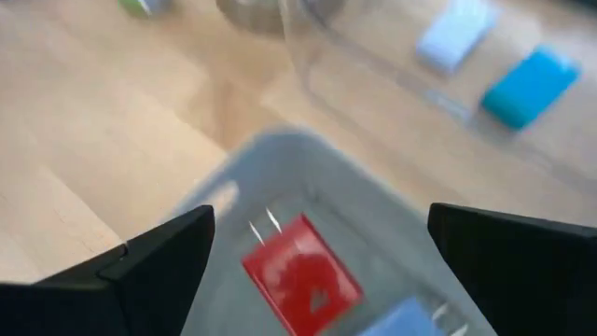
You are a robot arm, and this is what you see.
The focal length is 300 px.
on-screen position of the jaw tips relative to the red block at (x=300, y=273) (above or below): Above.
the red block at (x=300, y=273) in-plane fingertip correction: Left 0 inches and down 2 inches.
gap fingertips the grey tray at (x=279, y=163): 3 inches.
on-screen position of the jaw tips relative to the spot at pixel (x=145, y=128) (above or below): Below.
